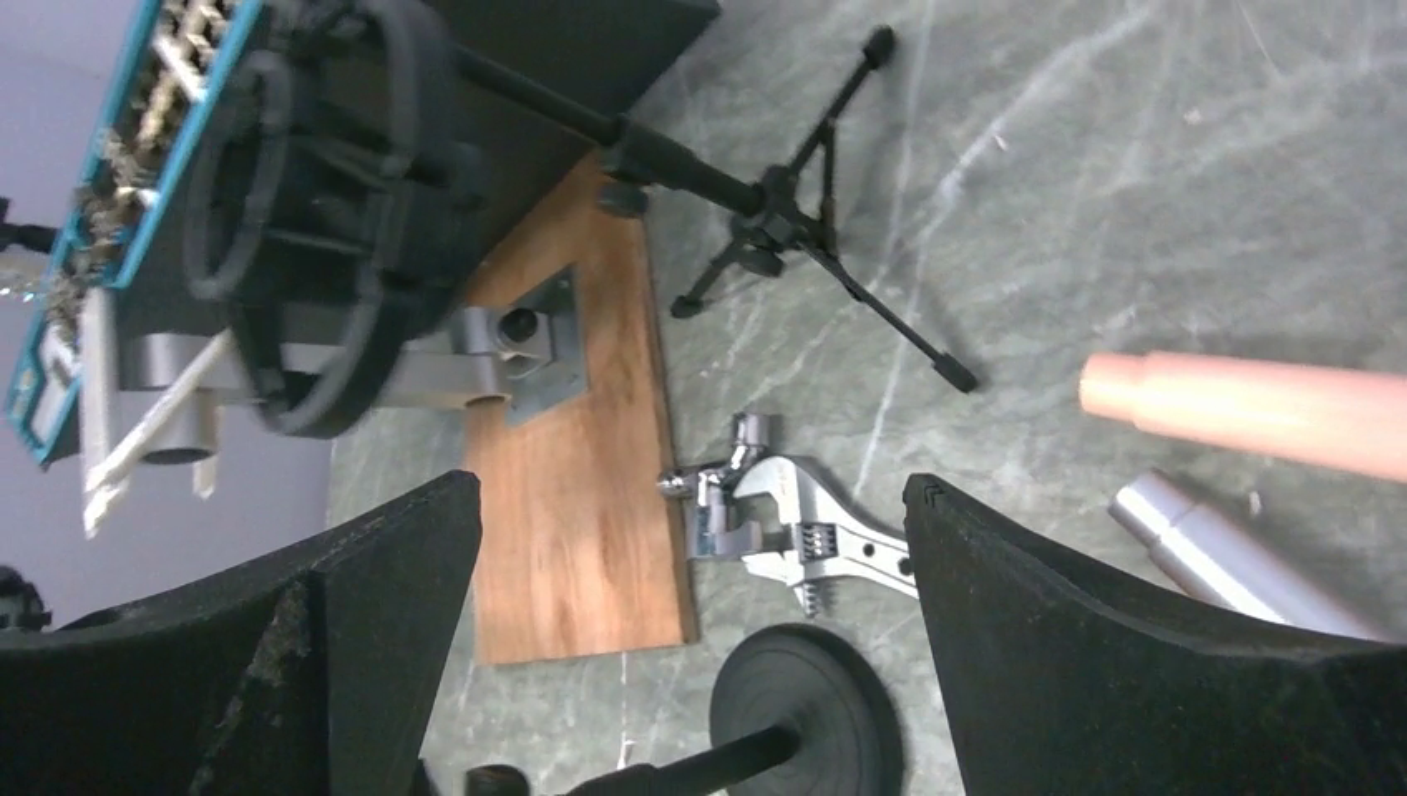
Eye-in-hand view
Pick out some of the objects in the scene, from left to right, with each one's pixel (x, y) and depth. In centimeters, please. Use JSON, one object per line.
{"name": "silver metal cylinder", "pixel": [191, 435], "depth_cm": 34.1}
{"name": "black ring mount", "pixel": [292, 198], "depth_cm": 13.2}
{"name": "wooden board", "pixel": [581, 553], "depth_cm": 48.2}
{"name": "black tripod", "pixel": [767, 223], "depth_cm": 33.5}
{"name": "black round base stand", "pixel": [795, 708], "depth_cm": 35.2}
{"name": "silver adjustable wrench", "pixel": [823, 543], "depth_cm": 36.2}
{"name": "silver metal cylinder", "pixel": [1220, 563], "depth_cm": 24.1}
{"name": "pink cylindrical object", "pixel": [1354, 422], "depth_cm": 22.3}

